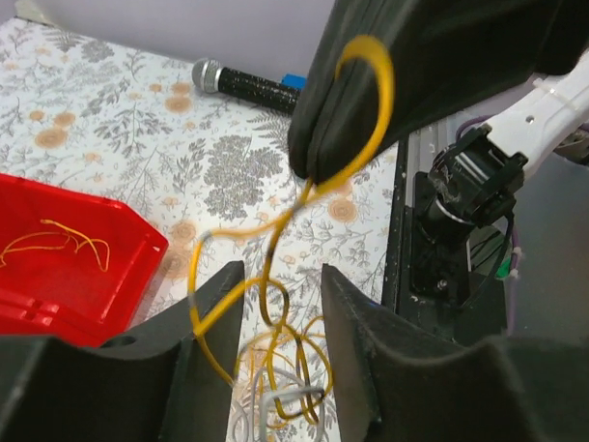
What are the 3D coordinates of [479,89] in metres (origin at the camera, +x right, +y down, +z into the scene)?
(0.052, -0.037, 0.108)

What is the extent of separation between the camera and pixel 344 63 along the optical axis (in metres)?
0.079

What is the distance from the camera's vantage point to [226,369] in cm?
10.7

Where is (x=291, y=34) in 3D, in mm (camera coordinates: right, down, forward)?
(-6, -304, 620)

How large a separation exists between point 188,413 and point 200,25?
695 mm

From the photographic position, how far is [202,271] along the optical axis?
419 mm

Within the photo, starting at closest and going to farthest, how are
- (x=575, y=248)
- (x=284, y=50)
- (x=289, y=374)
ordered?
(x=289, y=374)
(x=575, y=248)
(x=284, y=50)

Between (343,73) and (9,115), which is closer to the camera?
(343,73)

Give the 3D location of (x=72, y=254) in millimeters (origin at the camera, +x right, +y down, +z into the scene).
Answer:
(-240, 37, 402)

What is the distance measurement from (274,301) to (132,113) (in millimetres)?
358

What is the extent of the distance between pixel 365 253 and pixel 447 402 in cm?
42.7

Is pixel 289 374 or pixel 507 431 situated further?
pixel 289 374

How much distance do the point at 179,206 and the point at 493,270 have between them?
37.4 cm

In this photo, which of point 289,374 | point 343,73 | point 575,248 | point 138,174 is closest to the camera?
point 343,73

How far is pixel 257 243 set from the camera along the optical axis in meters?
0.450

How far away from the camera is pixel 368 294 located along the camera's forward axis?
0.432 metres

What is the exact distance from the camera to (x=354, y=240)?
1.558 ft

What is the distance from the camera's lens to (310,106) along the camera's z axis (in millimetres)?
81

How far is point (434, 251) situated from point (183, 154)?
354 millimetres

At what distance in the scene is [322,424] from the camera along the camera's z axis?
0.339 m

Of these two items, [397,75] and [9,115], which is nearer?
[397,75]

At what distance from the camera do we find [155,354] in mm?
60

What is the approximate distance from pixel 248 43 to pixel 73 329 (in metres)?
0.532
